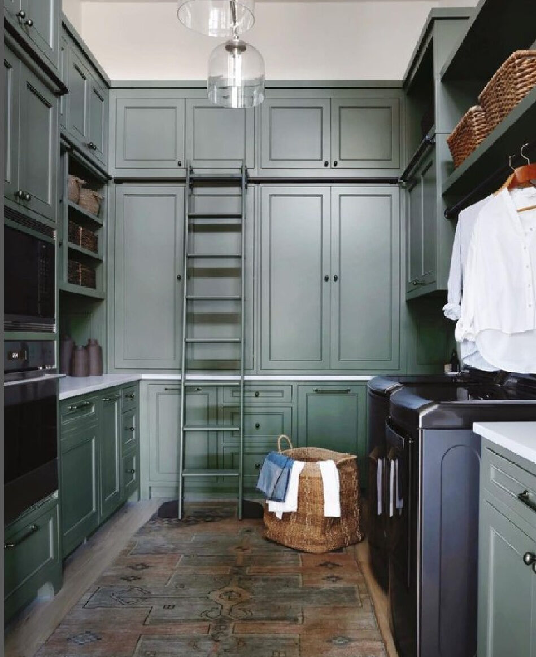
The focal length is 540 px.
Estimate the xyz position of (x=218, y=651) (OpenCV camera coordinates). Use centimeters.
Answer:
(-17, 114, 188)

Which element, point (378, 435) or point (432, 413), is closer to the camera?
point (432, 413)

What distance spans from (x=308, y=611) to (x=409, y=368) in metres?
1.86

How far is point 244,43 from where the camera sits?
2113 mm

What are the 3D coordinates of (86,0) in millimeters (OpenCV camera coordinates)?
(-1332, -2414, 3939)

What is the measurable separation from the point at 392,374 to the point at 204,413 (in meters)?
1.29

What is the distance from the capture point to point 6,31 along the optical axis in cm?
195

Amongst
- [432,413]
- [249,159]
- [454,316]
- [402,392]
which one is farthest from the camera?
[249,159]

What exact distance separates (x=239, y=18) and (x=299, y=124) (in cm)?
156

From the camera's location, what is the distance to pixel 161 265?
144 inches

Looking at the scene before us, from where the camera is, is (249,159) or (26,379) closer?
(26,379)

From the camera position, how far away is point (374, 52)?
390cm

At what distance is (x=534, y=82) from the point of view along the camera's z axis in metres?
1.82

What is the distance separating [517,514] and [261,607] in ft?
4.18

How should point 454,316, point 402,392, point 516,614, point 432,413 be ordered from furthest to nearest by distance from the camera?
point 454,316 > point 402,392 > point 432,413 > point 516,614

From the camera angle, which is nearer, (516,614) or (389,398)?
(516,614)

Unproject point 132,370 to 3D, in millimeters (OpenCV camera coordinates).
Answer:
(-920, 284, 3641)

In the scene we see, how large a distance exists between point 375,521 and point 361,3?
356 cm

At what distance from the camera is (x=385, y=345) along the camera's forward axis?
360 cm

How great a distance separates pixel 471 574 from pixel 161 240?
278 cm

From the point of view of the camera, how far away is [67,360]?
135 inches

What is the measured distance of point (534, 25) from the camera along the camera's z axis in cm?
228

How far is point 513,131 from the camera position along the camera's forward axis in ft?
6.37
